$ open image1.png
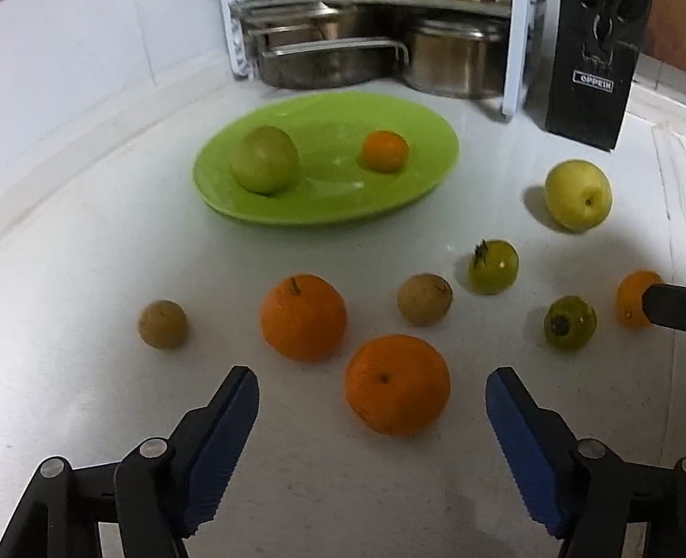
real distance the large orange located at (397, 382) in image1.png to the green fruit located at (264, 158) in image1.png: 183 mm
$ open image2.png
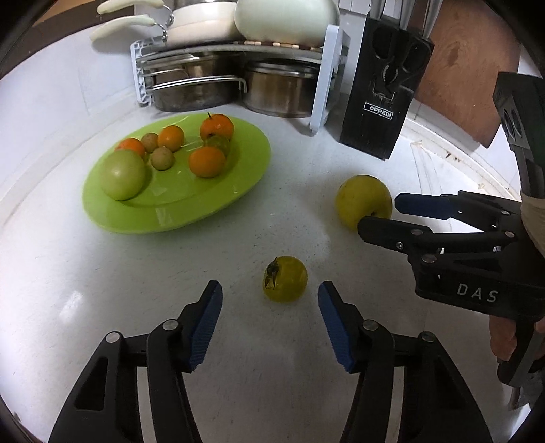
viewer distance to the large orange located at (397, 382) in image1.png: 138 mm
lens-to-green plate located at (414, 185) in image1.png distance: 254 mm
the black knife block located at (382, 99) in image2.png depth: 210 mm
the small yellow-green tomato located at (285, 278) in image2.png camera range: 122 mm
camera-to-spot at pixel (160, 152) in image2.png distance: 191 mm
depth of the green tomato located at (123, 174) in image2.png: 149 mm
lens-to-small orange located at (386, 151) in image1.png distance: 271 mm
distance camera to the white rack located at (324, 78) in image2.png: 201 mm
